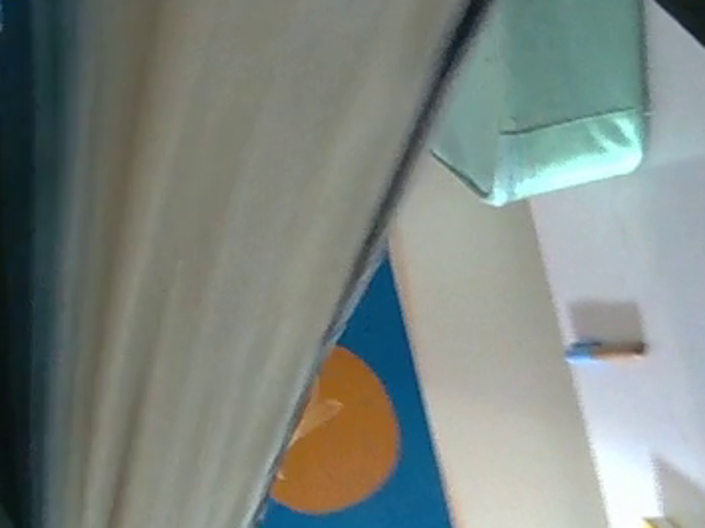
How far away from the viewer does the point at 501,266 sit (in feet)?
2.440

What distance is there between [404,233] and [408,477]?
8.97 inches

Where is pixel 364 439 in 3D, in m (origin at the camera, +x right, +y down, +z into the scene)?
(0.010, 0.164, 0.726)

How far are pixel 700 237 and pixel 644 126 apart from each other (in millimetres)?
72

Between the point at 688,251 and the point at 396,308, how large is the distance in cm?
33.0

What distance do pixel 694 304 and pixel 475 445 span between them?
316 millimetres

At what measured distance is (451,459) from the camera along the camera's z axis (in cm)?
72.3

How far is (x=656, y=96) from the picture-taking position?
44.6 cm

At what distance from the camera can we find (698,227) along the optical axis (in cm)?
43.4

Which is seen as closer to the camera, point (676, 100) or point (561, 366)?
point (676, 100)

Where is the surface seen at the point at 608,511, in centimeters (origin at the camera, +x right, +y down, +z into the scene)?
(22.4, 21.7, 69.3)

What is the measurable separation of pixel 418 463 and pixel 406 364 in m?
0.092

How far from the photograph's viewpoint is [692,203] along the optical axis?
1.421 feet

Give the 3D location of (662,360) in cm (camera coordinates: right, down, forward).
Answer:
(19.8, 6.2, 51.3)

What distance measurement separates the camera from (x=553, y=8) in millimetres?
428

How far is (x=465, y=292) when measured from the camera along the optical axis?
742 mm

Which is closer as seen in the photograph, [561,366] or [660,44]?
[660,44]

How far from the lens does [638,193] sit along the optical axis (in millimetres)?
496

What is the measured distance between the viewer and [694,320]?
46.0 cm

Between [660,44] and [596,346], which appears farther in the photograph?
[596,346]

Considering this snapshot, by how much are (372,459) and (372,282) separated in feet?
0.541
